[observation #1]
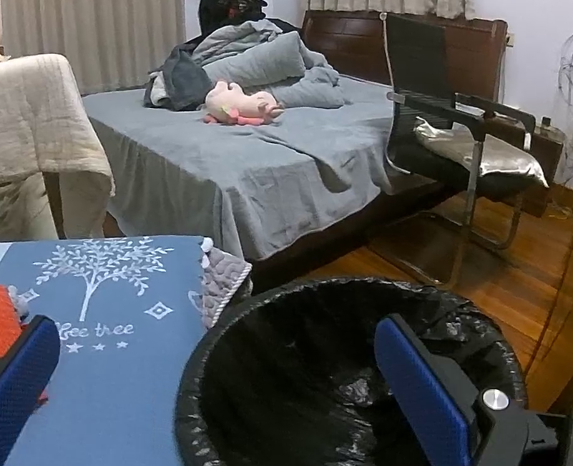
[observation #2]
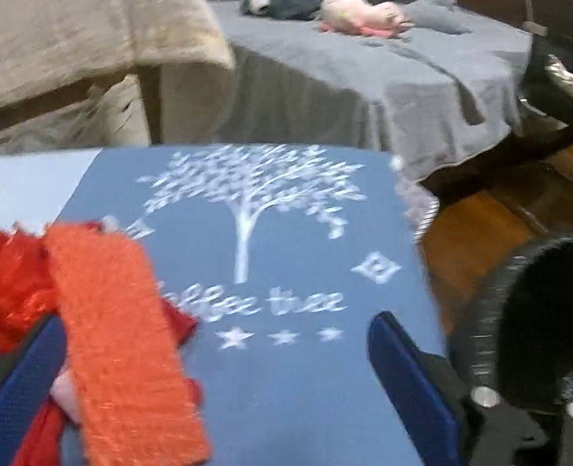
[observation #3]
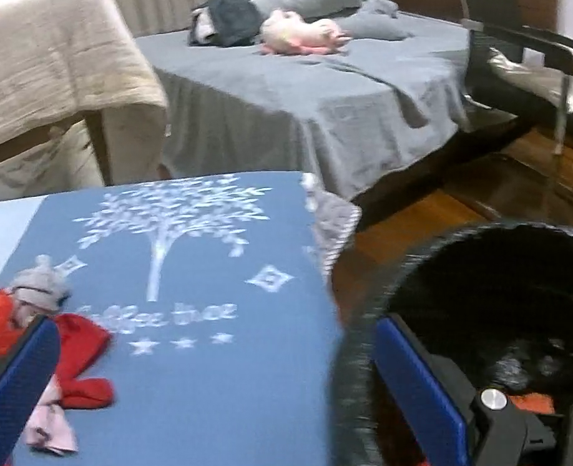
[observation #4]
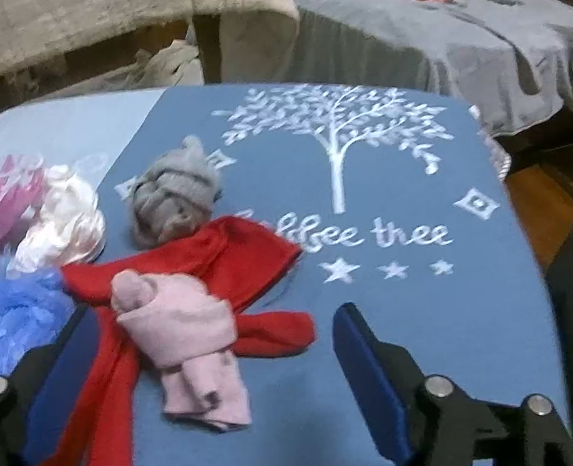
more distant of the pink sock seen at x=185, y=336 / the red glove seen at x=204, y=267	the red glove
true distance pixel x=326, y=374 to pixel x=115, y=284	0.1 m
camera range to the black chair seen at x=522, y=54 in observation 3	1.2 m
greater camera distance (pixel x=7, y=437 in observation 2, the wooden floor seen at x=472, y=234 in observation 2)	the wooden floor seen at x=472, y=234 in observation 2
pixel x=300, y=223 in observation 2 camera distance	0.3 m
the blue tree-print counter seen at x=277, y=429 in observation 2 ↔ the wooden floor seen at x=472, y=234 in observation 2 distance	1.1 m
